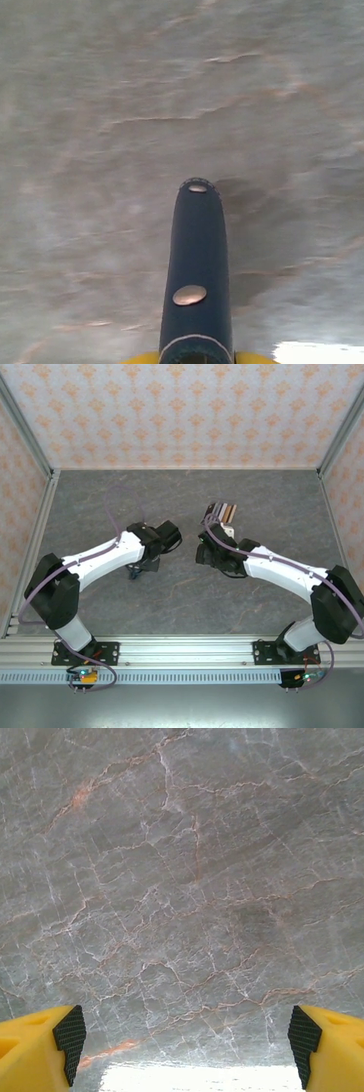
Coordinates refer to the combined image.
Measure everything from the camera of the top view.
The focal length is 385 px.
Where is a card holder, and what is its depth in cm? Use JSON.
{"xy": [199, 257], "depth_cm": 9.3}
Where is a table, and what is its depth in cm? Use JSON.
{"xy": [33, 141], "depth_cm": 21.2}
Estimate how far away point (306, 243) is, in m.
0.169
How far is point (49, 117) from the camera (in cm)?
20.6
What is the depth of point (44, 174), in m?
0.213
